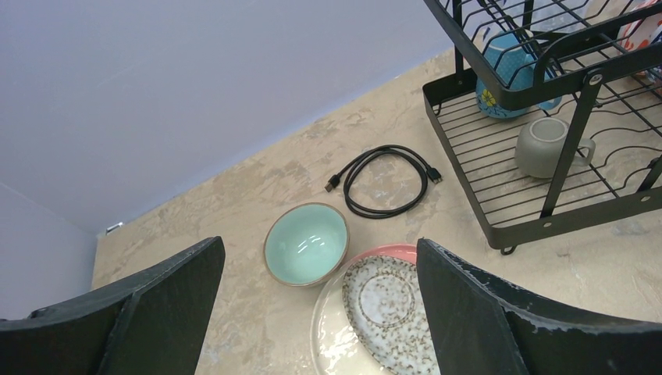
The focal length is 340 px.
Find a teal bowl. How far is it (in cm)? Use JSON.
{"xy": [307, 241], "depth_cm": 47.7}
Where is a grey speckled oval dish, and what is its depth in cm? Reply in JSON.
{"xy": [382, 300], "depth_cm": 40.9}
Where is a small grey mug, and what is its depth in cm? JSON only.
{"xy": [541, 140], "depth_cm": 39.8}
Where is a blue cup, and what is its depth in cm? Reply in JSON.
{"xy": [511, 58], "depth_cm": 43.3}
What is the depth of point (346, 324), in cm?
41.0
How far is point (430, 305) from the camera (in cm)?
12.4
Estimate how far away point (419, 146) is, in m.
0.554
